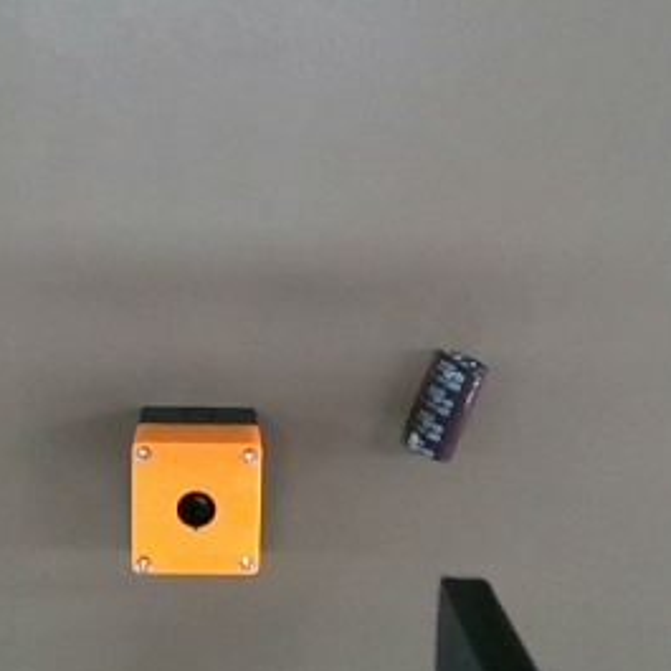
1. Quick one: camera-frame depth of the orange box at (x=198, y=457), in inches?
roughly 21.4 in
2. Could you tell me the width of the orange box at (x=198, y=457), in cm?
roughly 7.0 cm
